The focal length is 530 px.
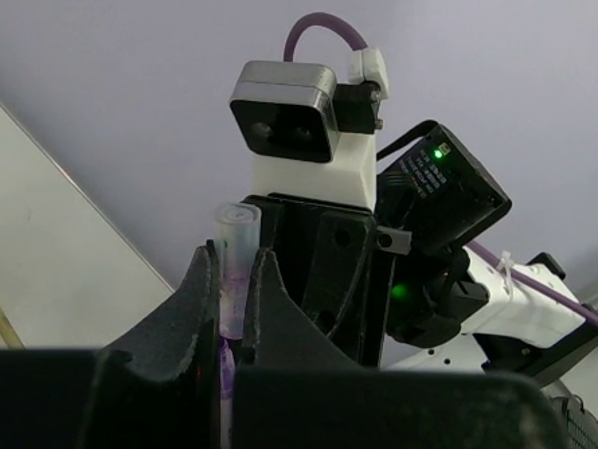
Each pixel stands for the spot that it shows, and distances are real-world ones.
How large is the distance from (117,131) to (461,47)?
49.6 cm

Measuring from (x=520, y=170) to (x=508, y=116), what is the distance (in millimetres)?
83

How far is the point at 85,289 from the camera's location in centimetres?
62.2

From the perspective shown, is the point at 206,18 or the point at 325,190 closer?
the point at 325,190

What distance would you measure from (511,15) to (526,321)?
0.43 meters

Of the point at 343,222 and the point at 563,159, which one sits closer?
the point at 343,222

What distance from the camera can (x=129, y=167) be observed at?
0.77 m

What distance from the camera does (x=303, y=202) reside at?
230 millimetres

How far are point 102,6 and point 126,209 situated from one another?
29.6 cm

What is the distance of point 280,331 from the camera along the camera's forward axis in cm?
8.7

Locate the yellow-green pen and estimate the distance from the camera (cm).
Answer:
(0, 317), 48.7 cm

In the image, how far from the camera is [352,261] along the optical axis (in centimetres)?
21.1

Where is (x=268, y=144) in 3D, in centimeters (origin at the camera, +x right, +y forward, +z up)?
(-1.4, 23.3, 3.6)

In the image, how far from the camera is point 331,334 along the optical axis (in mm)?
209

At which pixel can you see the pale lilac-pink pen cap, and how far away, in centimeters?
[235, 237], 13.7 centimeters

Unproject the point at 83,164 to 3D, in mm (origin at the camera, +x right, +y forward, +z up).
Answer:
(-325, 770, 90)

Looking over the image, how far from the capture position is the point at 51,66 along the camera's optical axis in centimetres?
71.4

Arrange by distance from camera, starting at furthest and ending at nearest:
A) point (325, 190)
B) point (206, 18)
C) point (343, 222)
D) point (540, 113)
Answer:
point (540, 113)
point (206, 18)
point (325, 190)
point (343, 222)

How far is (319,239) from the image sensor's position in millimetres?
216
